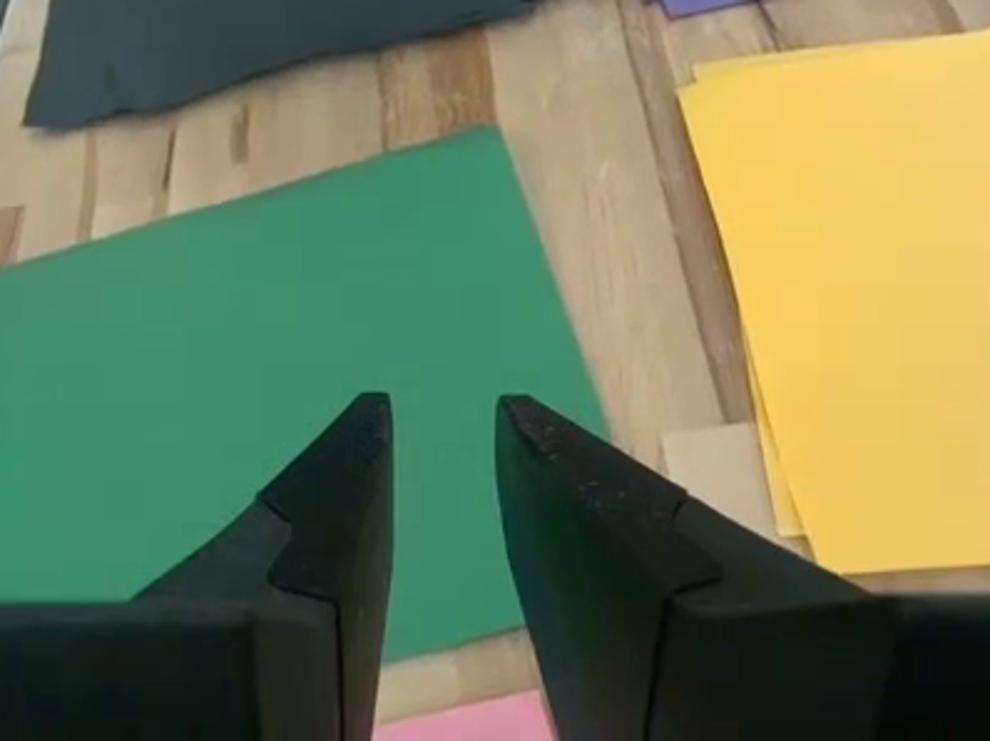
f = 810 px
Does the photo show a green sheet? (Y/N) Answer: Y
